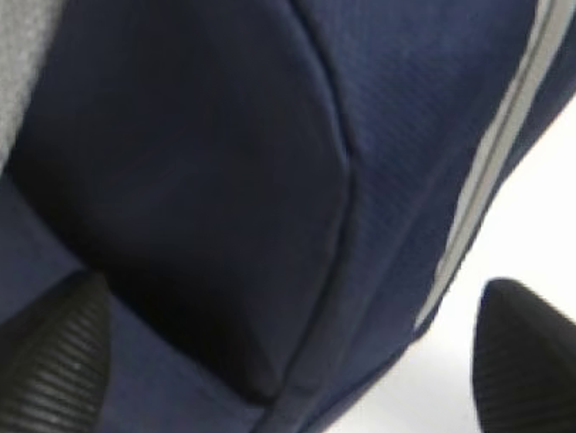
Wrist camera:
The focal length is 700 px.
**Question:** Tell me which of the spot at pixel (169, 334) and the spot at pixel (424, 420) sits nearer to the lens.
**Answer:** The spot at pixel (169, 334) is nearer the lens.

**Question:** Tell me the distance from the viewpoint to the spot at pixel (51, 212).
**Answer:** Roughly 16.1cm.

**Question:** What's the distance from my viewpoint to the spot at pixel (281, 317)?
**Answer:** 12.8cm, roughly.

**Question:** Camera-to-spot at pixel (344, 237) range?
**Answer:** The camera is 10.5cm from the spot at pixel (344, 237).

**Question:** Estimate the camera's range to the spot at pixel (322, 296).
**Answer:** About 11.6cm.

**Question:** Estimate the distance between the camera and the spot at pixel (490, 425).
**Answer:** The spot at pixel (490, 425) sits about 11.6cm away.

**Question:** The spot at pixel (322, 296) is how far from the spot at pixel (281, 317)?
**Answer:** I'd say 1.5cm.

